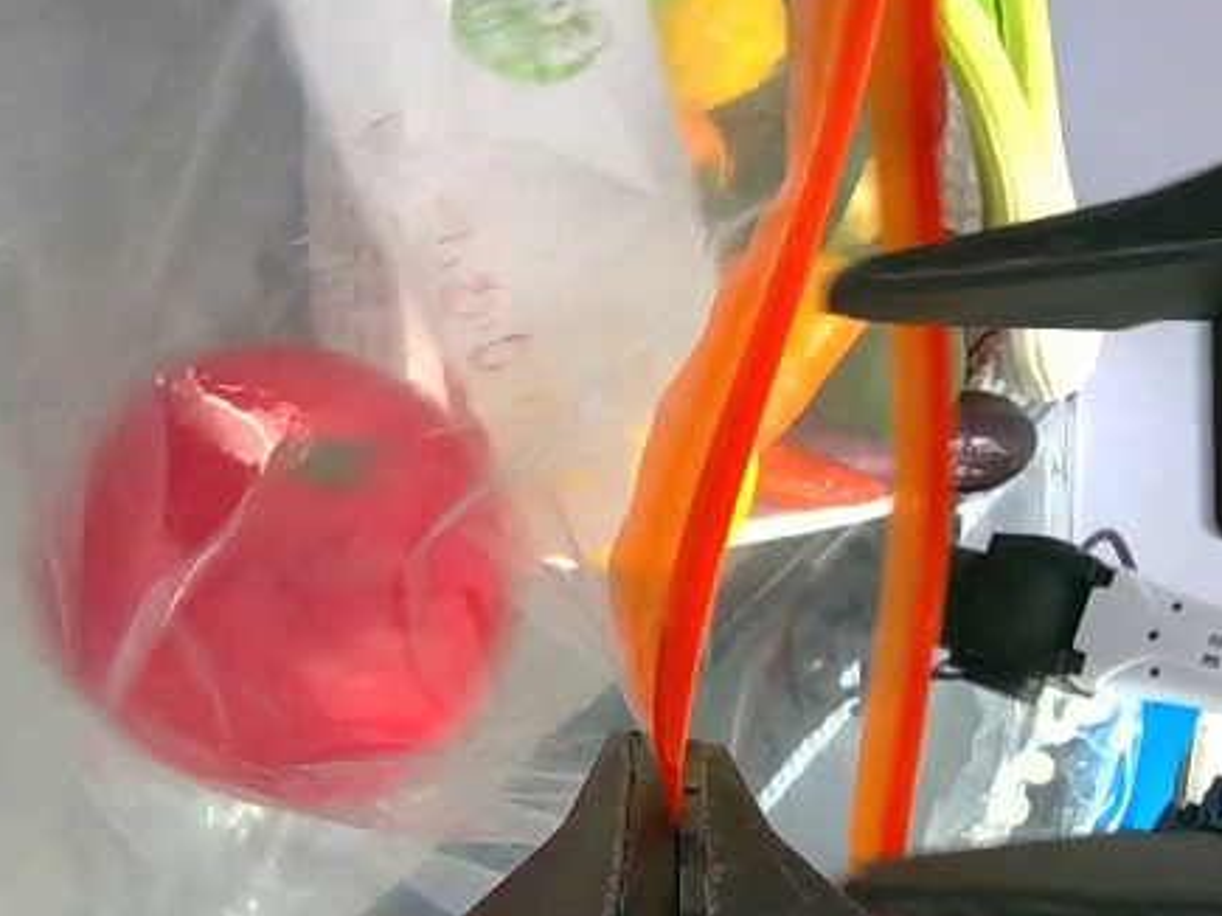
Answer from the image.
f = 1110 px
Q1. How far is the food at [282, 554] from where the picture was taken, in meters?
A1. 0.34

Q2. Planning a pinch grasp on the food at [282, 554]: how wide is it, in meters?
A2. 0.14

